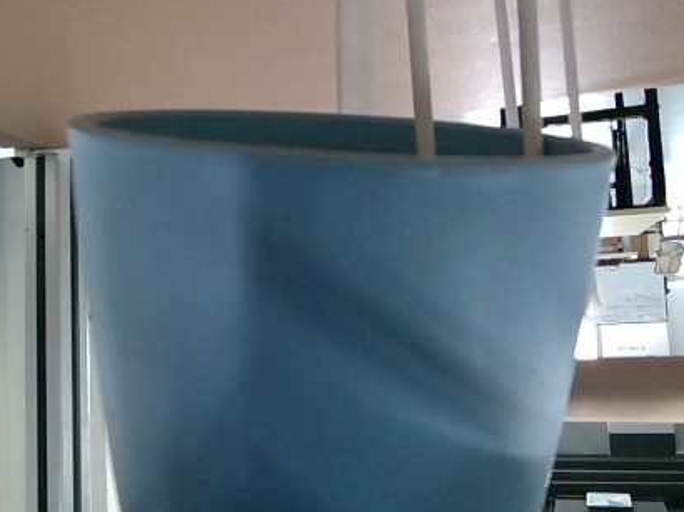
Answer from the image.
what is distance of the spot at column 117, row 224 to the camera 7.9 centimetres
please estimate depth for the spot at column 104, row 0 30.8 centimetres
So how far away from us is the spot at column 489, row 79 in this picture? 43.7 centimetres
